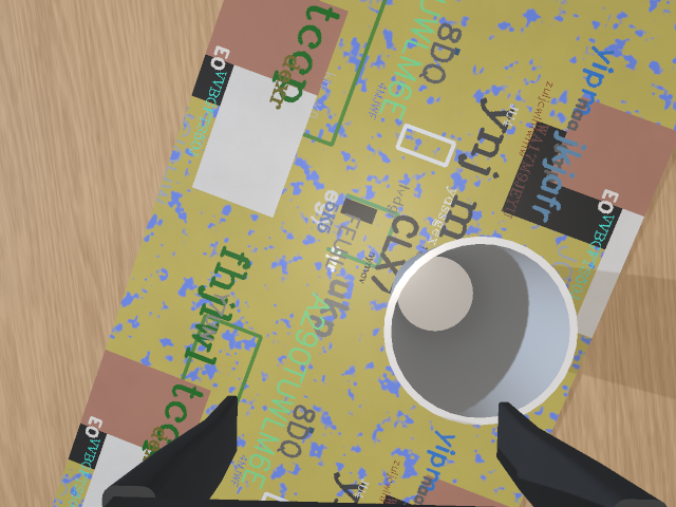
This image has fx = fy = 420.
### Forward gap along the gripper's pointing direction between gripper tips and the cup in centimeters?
About 9.1 centimeters.

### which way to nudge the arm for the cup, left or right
Should be right.

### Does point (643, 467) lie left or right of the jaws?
For point (643, 467), it's right.

